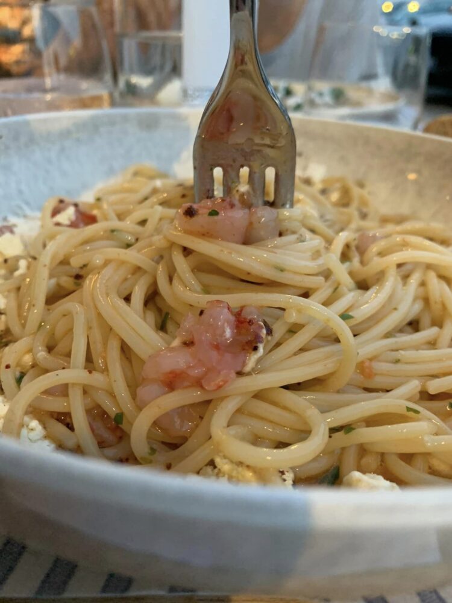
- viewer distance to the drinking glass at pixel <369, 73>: 619 mm
